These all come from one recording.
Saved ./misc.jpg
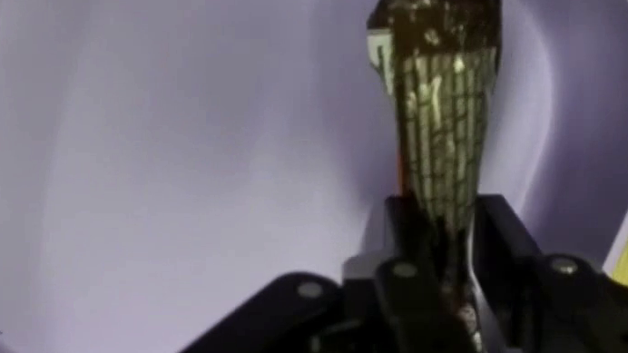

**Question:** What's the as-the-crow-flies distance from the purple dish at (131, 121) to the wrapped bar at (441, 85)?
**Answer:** 82 mm

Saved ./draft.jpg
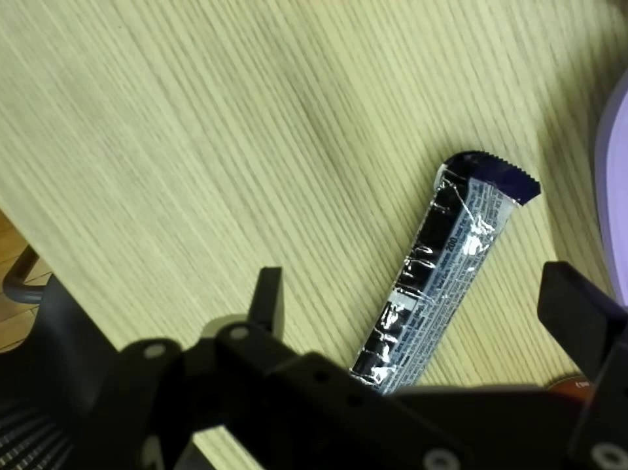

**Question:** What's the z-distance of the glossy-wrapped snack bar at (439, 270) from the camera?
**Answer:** 225 mm

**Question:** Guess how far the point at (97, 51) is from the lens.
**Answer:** 206 mm

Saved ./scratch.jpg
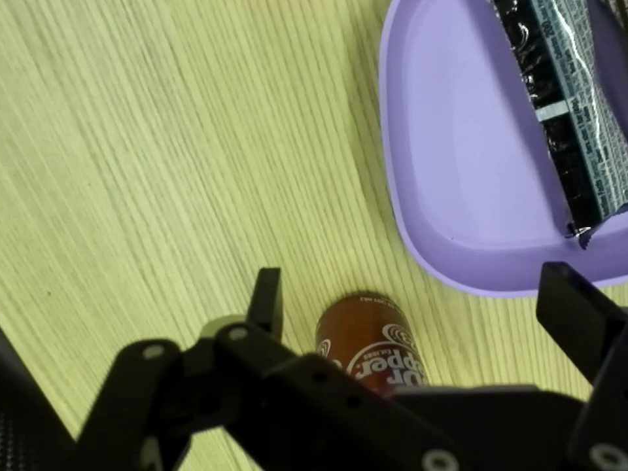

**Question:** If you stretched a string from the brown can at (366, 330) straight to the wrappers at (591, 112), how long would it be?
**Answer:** 148 mm

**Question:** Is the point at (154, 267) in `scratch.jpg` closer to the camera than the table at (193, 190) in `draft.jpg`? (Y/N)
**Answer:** N

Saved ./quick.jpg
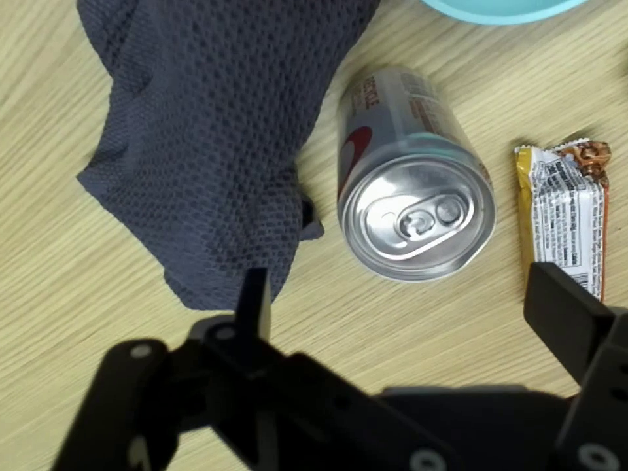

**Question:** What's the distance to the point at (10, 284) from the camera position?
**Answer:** 331 mm

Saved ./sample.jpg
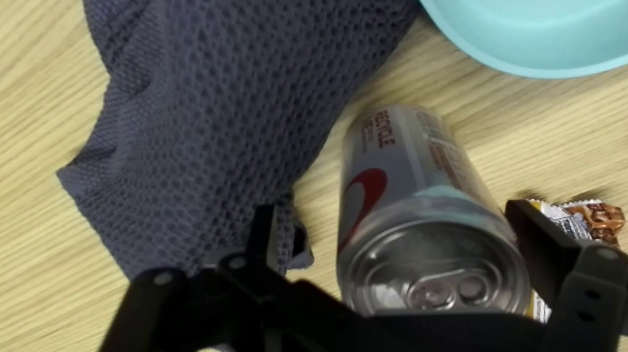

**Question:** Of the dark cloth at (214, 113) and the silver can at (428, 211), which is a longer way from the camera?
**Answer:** The dark cloth

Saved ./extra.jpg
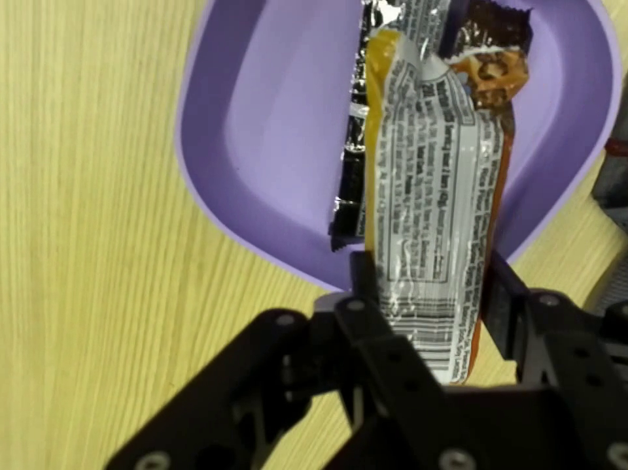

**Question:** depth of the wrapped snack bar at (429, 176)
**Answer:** 136 mm

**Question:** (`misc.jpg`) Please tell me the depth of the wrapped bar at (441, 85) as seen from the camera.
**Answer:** 140 mm

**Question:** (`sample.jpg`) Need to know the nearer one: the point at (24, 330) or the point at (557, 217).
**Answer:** The point at (557, 217)

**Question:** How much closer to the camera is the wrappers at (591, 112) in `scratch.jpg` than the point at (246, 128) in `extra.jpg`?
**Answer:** 44 mm

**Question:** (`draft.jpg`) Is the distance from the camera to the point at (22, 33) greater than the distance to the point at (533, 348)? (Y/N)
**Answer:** N

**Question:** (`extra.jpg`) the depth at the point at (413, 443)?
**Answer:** 71 mm

